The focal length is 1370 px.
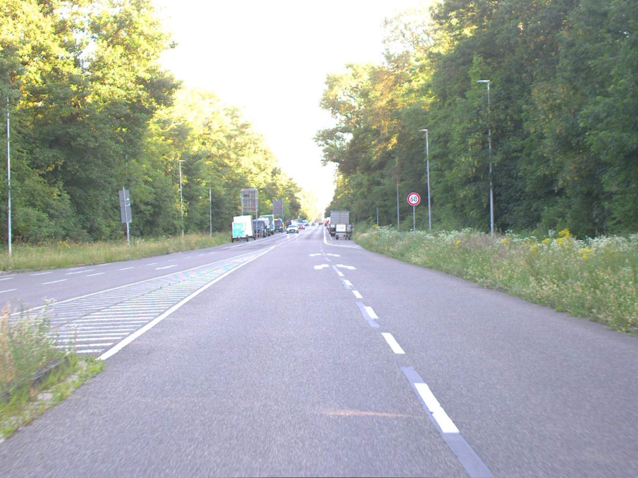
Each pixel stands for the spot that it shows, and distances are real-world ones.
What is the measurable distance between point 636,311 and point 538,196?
45.5 metres

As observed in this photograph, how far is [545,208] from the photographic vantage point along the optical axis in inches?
2471

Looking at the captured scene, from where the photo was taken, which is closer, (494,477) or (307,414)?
(494,477)

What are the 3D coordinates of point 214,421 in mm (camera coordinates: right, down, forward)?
(-809, 1403, 10577)

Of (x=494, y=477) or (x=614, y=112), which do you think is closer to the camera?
(x=494, y=477)

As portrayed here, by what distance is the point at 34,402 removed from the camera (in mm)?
11170

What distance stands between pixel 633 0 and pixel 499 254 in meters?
8.13

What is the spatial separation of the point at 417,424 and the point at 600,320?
11.4m

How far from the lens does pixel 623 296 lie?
20.1m

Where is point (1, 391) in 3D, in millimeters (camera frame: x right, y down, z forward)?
(-2486, 1186, 10711)

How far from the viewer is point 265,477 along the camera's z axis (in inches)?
326

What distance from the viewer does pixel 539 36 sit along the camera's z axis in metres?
73.1

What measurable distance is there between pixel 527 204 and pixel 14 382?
57463 millimetres

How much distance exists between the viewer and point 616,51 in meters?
40.8

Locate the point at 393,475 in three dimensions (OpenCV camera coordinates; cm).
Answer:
(46, 144, 840)

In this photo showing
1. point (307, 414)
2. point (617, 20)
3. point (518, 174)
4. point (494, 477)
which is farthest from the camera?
point (518, 174)

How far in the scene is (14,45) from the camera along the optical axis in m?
57.7

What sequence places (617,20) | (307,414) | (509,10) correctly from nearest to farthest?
(307,414)
(617,20)
(509,10)

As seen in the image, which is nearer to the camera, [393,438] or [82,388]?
[393,438]

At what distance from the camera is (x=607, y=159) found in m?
46.0

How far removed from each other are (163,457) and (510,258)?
81.6 feet

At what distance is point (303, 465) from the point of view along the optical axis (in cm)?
870

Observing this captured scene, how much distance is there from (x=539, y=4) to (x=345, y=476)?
6019 centimetres
